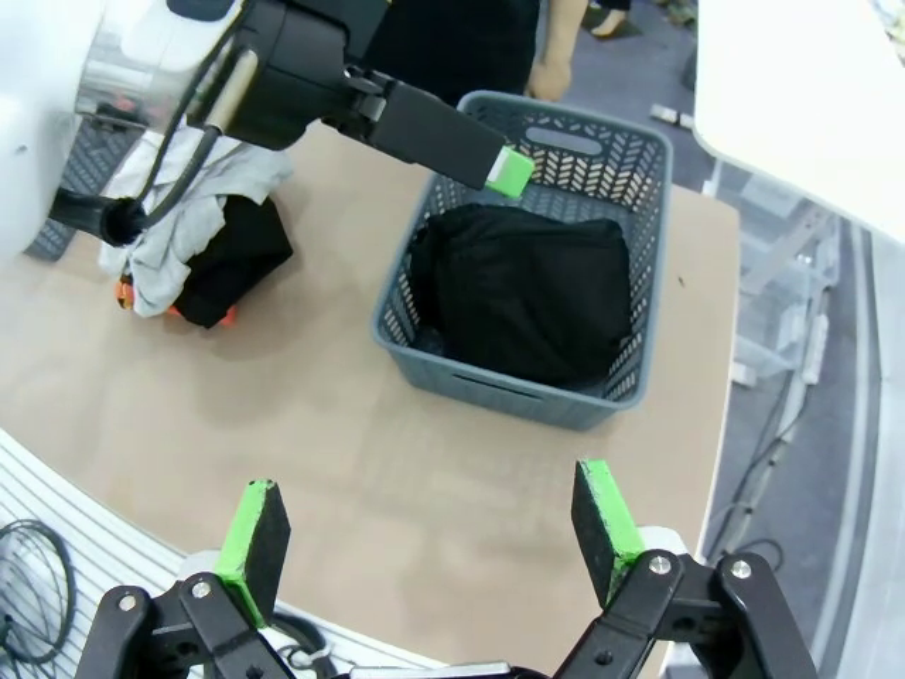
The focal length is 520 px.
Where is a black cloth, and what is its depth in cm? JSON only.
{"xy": [523, 290], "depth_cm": 42.7}
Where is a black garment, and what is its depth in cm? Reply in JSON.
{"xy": [450, 48], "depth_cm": 70.8}
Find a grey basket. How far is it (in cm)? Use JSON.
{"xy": [601, 166], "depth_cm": 53.4}
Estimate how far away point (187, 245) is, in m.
0.473
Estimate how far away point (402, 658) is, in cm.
42.4
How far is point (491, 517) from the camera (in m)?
0.466
